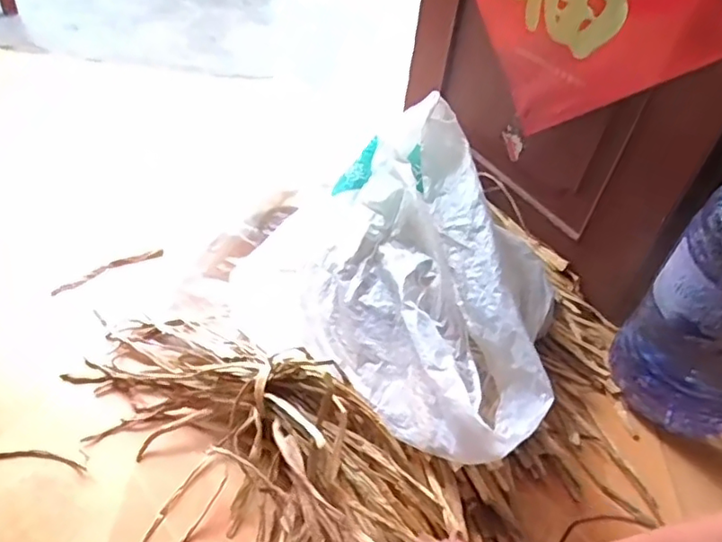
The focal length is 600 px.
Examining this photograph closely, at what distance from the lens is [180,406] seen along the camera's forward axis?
88.7 centimetres

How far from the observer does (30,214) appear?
1102 millimetres

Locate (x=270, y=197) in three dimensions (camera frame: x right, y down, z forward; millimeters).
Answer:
(-170, -138, 1128)

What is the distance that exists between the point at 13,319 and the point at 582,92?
995 mm

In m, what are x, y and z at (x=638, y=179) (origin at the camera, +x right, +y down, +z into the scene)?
(0.467, -0.155, 1.007)

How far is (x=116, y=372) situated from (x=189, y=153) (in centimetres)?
53.3

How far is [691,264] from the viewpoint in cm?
81.3

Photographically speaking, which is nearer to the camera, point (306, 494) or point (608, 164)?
point (306, 494)

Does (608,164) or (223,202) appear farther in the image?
(223,202)

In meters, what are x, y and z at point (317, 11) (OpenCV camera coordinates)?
(-0.122, -0.725, 1.673)

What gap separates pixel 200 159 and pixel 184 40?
1.759 feet

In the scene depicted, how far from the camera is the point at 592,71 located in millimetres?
954

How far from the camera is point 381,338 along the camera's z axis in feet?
2.958

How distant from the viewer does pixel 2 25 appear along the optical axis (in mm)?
1624

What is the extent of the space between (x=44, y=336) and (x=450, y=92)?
0.860m

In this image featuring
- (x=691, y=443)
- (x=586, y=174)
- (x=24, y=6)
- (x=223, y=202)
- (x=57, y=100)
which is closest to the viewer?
(x=691, y=443)

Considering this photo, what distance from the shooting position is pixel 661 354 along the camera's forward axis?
87.6cm

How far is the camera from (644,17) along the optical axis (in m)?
0.835

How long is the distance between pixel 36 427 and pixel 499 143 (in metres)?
0.909

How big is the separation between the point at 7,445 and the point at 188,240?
1.416 feet

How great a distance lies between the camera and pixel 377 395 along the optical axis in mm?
863

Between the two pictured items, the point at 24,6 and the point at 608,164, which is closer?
the point at 608,164

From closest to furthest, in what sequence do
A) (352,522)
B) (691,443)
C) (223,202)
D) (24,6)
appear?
(352,522), (691,443), (223,202), (24,6)
